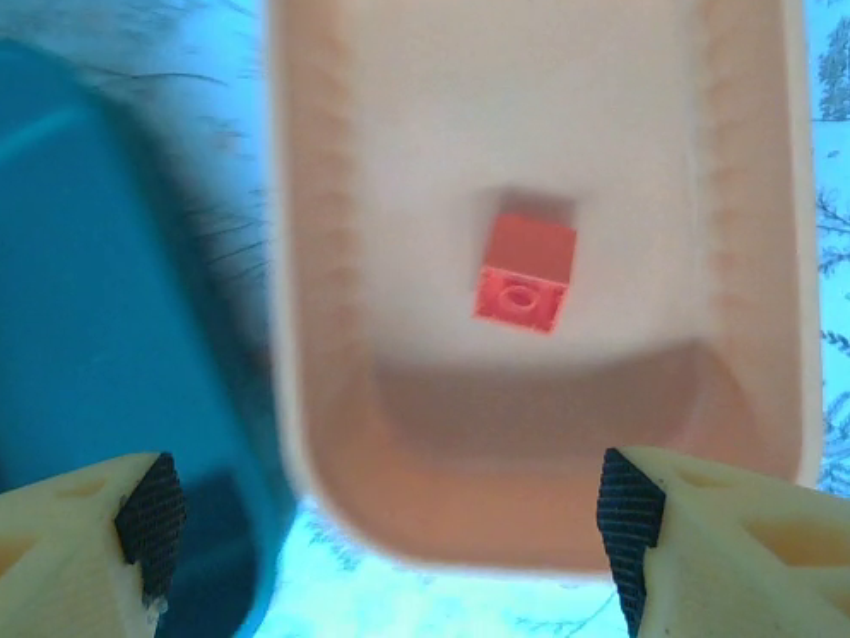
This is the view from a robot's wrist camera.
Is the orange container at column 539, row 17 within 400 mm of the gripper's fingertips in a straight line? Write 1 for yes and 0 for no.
1

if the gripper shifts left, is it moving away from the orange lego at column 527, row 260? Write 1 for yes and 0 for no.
1

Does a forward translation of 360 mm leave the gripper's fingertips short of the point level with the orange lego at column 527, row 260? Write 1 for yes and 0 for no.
0

